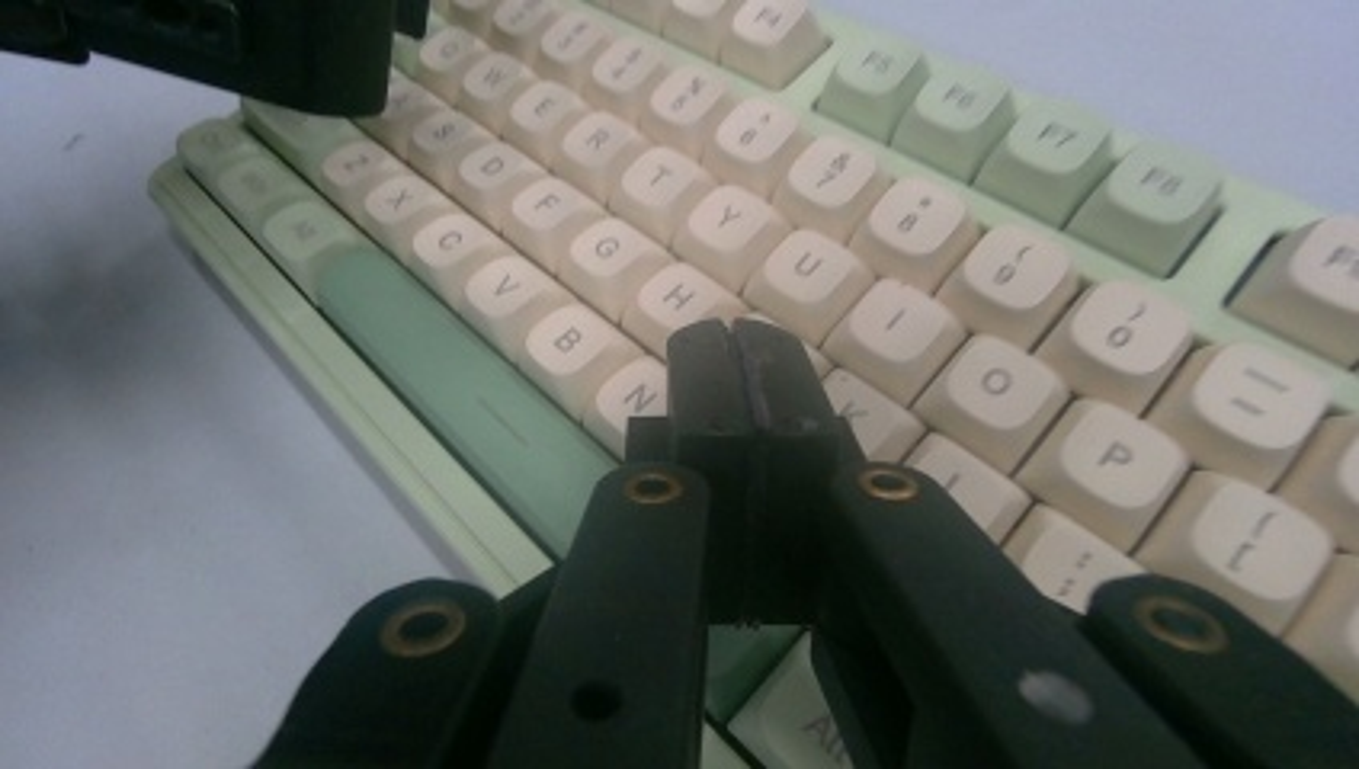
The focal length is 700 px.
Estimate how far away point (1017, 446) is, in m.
0.105
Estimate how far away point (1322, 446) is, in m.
0.096
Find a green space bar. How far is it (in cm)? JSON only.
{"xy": [527, 450], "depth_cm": 11.6}
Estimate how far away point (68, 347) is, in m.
0.180
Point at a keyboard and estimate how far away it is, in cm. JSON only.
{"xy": [636, 168], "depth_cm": 14.3}
